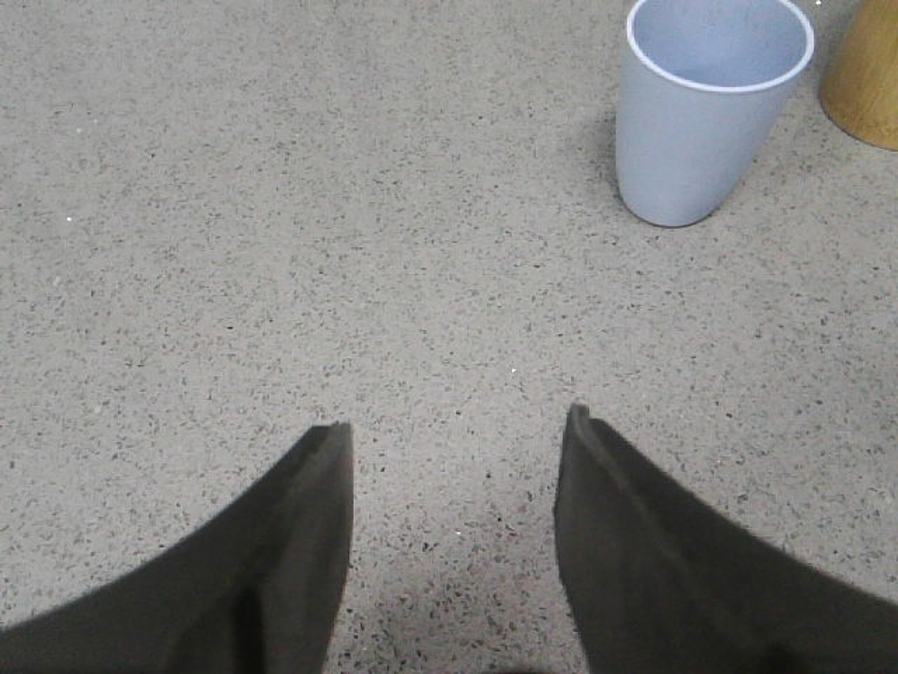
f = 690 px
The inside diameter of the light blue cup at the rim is 69 millimeters.
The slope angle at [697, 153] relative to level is 83 deg.
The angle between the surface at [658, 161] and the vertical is 8 deg.
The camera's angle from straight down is 30 deg.
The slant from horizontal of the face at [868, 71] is 89 deg.
